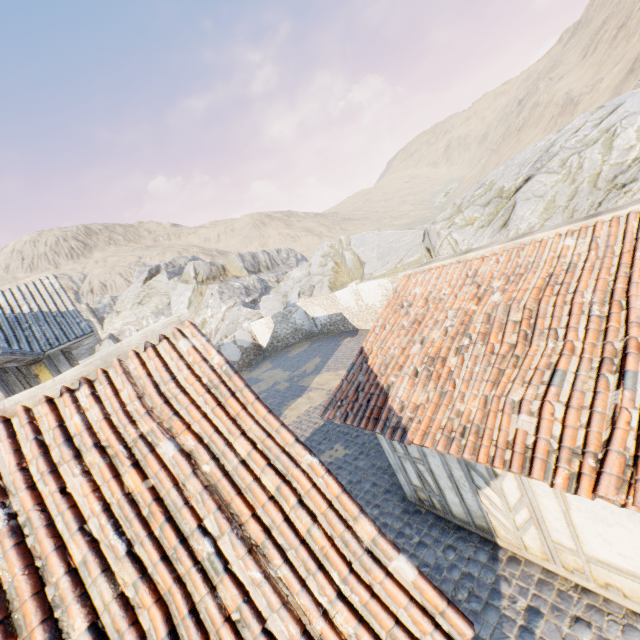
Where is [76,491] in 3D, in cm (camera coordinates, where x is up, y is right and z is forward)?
(-154, -218, 287)

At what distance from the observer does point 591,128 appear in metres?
14.1

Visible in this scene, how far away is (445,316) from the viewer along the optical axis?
5.92 meters

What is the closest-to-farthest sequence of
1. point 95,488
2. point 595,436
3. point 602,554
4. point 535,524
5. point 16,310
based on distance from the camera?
1. point 95,488
2. point 595,436
3. point 602,554
4. point 535,524
5. point 16,310

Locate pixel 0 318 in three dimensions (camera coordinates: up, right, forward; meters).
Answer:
(0.05, -11.48, 11.50)

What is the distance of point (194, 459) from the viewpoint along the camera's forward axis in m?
3.13

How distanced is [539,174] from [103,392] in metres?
16.9

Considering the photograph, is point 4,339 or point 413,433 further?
point 4,339

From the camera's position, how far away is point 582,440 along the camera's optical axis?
317 centimetres

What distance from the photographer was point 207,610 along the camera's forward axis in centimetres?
238

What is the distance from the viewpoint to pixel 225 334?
34531 mm

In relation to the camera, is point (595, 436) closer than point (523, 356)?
Yes

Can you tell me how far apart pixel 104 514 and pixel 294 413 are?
1208 centimetres

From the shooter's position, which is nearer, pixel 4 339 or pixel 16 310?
pixel 4 339

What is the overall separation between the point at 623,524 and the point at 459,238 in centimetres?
1296

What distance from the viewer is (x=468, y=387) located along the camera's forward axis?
4.48m

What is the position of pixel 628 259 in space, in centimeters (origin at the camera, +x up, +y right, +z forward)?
(79, 401, 416)

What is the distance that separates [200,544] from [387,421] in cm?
321

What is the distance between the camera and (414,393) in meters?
5.08

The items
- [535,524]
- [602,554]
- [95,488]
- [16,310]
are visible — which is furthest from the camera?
[16,310]

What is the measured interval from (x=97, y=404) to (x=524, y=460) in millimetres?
4556

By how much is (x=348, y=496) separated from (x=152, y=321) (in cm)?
5038

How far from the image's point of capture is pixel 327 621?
7.85 ft
